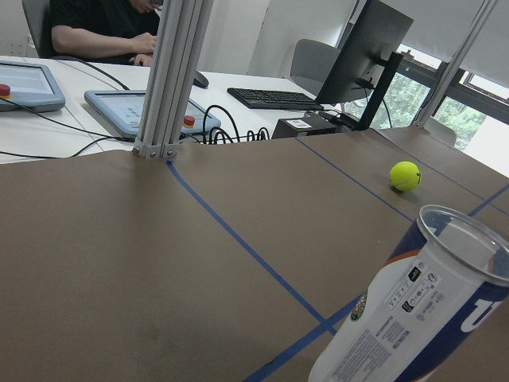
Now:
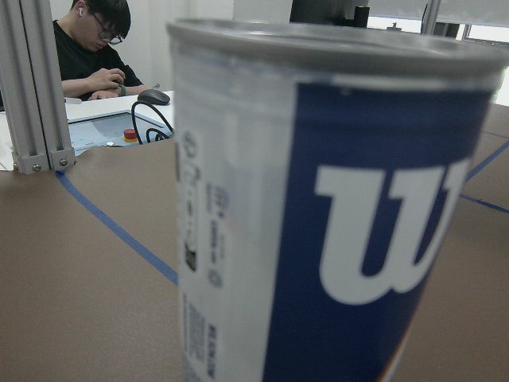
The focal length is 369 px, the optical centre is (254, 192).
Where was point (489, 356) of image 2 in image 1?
[452, 357]
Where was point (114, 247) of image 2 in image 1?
[224, 236]
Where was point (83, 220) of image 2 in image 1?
[197, 209]
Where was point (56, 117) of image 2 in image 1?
[177, 120]
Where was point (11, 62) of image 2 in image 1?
[166, 78]
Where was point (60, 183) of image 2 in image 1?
[170, 171]
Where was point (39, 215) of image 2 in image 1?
[165, 198]
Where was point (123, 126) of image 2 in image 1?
hidden
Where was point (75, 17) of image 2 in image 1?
out of view
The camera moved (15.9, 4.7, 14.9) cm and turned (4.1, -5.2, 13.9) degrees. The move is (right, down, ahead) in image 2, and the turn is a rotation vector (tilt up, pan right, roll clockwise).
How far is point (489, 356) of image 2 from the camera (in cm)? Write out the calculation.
In image 1: (452, 357)
Lens distortion: small
With the camera's turn undone = (452, 357) rotated by (-4.1, 5.2, -13.9) degrees = (546, 338)
Parallax in x = 546 - 489 = 57 px
Pixels from centre = 546 - 254 = 292 px
Depth = (focal length * move right - pixels from centre * move ahead) / parallax = (369 * 15.9 - 292 * 14.9) / 57 = (5867.1 - 4350.8) / 57 = 1516.3 / 57 = 26.6 cm
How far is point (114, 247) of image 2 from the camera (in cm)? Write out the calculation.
In image 1: (224, 236)
Lens distortion: small
With the camera's turn undone = (224, 236) rotated by (-4.1, 5.2, -13.9) degrees = (272, 265)
Parallax in x = 272 - 114 = 158 px
Pixels from centre = 272 - 254 = 18 px
Depth = (focal length * move right - pixels from centre * move ahead) / parallax = (369 * 15.9 - 18 * 14.9) / 158 = (5867.1 - 268.2) / 158 = 5598.9 / 158 = 35.4 cm
